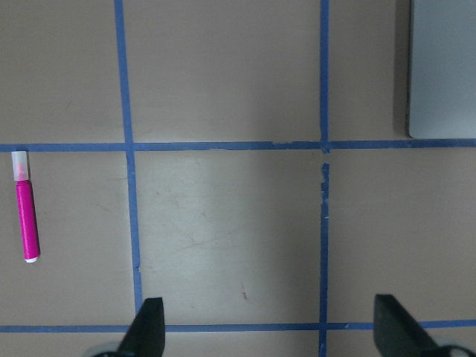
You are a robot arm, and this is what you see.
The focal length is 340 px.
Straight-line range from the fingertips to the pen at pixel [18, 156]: 15.4 inches.
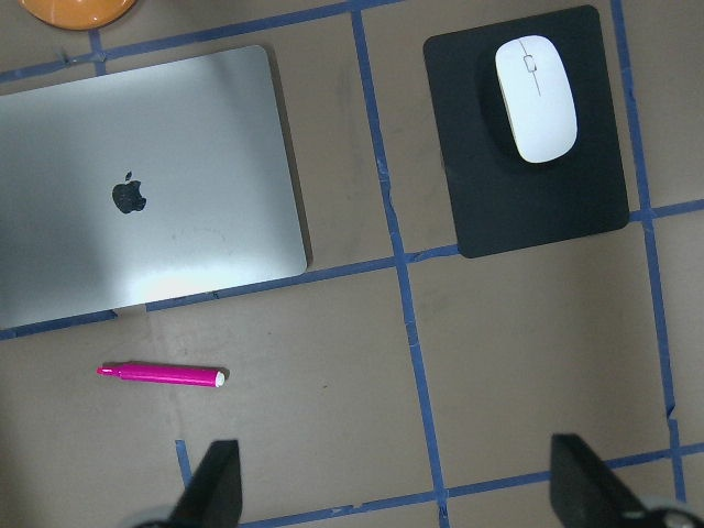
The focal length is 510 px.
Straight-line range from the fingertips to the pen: 16.2 inches.
